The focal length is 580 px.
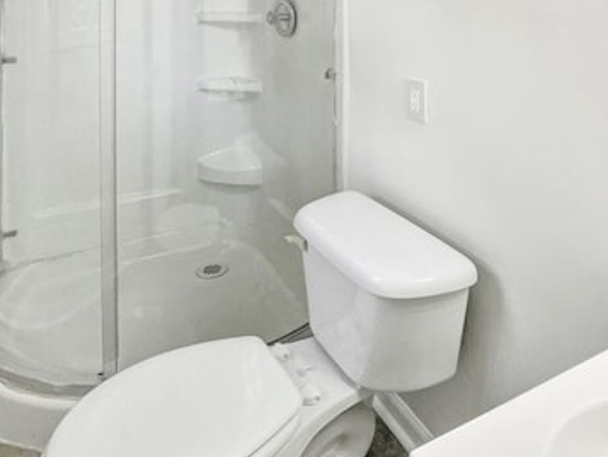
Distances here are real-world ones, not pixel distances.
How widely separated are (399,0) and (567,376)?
42.3 inches

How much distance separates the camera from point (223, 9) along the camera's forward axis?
2.05 metres

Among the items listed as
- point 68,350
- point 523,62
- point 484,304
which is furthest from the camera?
point 68,350

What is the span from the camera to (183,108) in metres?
2.13

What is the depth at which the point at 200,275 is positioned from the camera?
2039mm

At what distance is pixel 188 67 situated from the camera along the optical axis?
211 centimetres

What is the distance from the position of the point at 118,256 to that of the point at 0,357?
1.48 ft

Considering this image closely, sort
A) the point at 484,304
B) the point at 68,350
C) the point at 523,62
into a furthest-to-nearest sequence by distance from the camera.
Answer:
the point at 68,350, the point at 484,304, the point at 523,62

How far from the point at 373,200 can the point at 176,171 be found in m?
0.80

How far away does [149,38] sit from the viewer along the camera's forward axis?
2.05 m

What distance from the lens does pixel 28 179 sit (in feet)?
7.22

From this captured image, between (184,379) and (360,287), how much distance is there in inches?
17.2

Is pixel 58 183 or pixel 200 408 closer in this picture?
pixel 200 408

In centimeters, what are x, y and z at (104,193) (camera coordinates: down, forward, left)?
(-11, 193, 60)

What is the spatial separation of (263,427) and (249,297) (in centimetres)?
86

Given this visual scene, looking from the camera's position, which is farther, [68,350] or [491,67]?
[68,350]

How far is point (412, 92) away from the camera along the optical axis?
1434mm

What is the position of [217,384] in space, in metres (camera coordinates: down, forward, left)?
(0.34, 1.29, 0.18)

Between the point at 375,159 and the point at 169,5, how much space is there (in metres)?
0.93

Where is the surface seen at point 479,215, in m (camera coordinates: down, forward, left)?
(-0.03, 1.24, -0.39)

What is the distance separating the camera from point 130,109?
209 centimetres

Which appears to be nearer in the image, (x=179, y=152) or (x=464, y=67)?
(x=464, y=67)

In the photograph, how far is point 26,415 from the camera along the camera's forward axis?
5.87ft
